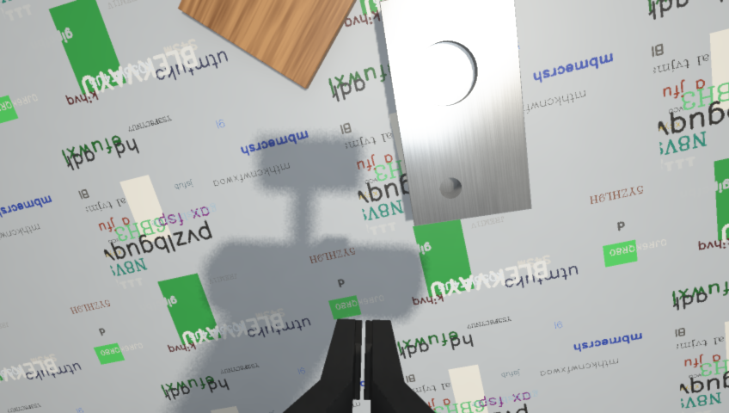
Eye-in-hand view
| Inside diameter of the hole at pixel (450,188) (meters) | 0.014 m |
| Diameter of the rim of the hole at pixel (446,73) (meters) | 0.038 m |
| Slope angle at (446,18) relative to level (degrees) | 0 degrees |
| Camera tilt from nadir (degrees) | 16 degrees |
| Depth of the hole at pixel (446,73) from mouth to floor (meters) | 0.012 m |
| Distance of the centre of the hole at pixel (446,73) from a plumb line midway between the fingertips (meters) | 0.094 m |
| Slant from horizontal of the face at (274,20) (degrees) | 0 degrees |
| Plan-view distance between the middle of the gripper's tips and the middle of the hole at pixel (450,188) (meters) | 0.048 m |
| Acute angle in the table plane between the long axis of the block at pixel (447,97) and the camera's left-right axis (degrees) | 80 degrees |
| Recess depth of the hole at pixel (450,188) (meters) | 0.018 m |
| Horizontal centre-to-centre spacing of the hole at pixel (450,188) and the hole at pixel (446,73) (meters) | 0.071 m |
